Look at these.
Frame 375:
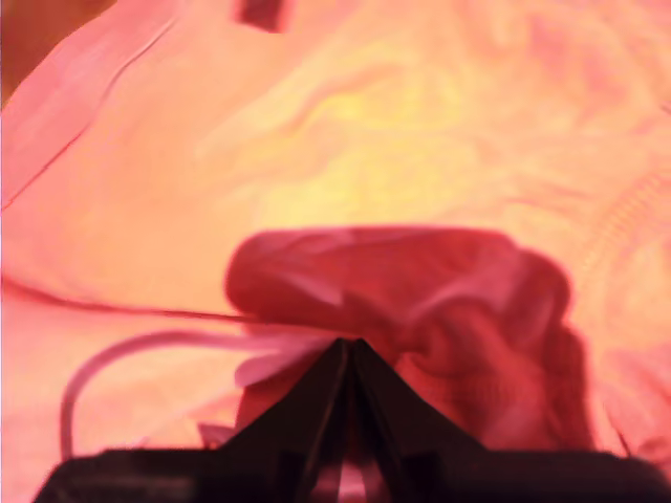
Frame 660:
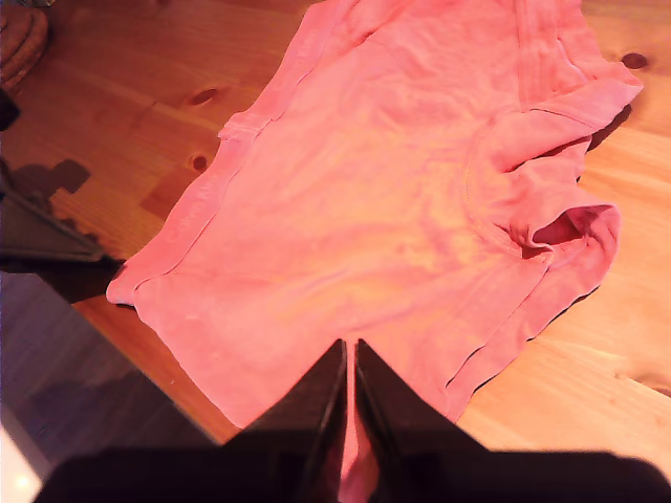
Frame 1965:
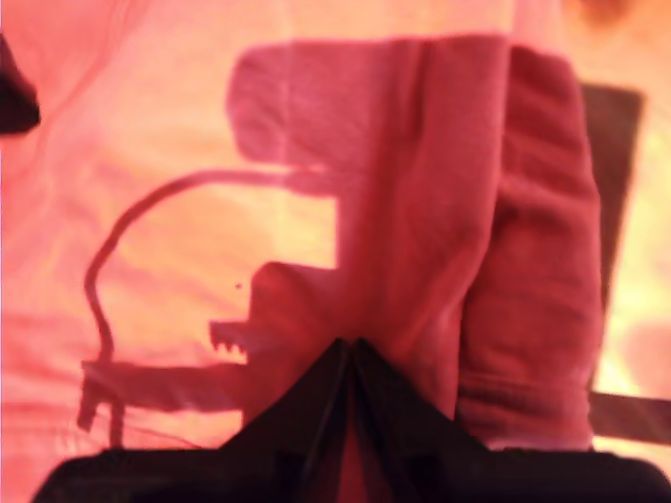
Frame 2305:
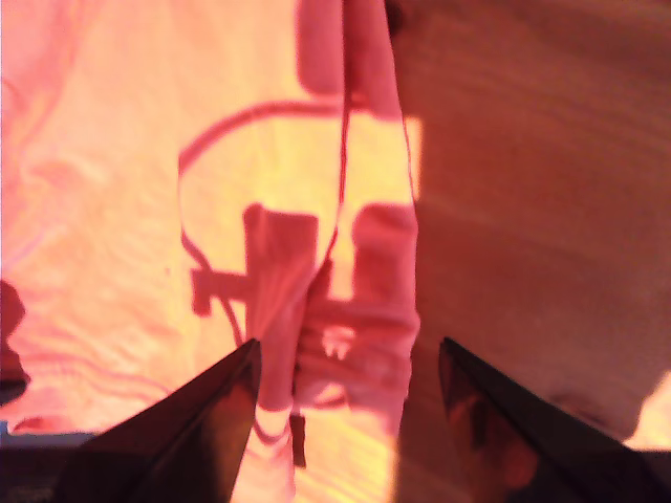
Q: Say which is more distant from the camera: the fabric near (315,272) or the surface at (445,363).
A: fabric near (315,272)
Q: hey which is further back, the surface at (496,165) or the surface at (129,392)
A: surface at (129,392)
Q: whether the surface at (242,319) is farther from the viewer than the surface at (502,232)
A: yes
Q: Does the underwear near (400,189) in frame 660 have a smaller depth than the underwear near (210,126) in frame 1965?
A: no
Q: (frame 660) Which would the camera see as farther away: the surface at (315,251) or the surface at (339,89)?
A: surface at (339,89)
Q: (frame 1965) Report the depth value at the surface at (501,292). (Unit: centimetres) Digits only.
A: 12.1
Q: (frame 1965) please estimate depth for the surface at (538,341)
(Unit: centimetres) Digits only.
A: 11.7
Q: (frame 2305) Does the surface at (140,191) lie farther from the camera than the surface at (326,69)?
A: yes
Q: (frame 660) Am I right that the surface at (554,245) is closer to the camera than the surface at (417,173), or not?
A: yes
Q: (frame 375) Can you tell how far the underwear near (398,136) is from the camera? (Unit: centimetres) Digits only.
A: 14.8
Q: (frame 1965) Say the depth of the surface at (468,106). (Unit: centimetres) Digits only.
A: 12.0
